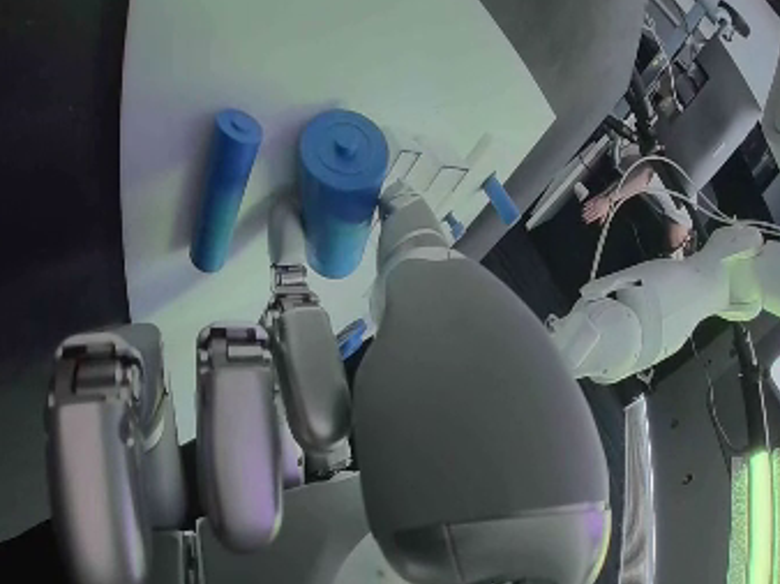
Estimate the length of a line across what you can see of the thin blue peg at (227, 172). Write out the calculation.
True size ≈ 4.9 cm
Edges: (205, 273), (241, 111)
Size in pixels = √((241 - 205)² + (273 - 111)²) = 166 px
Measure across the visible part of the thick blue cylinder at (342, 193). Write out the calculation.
True size ≈ 3.0 cm
Edges: (298, 193), (379, 193)
Size in pixels = 379 - 298 = 81 px
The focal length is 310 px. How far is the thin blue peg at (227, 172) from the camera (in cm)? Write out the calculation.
Depth = focal length · true size / size in pixels = 310 · 4.9 / 166 = 9.2 cm
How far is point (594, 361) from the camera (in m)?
0.31
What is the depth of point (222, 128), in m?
0.08
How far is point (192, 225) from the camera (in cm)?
10.7
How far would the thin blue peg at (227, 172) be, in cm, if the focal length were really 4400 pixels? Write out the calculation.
Depth = focal length · true size / size in pixels = 4400 · 4.9 / 166 = 129.9 cm
